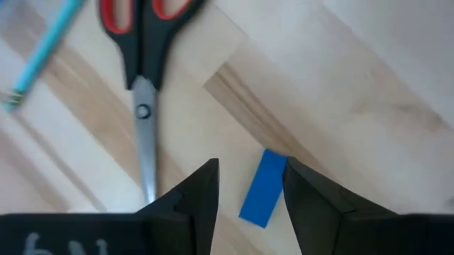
- lateral move to align with the red-handled scissors at pixel column 142, row 42: 68 mm to the left.
- claw alignment to the blue eraser at pixel column 262, row 188: 11 mm to the right, 34 mm down.
- Cam-frame end effector up/down to face the red-handled scissors at pixel column 142, row 42: Up.
- depth at the blue eraser at pixel column 262, row 188: 151 mm.
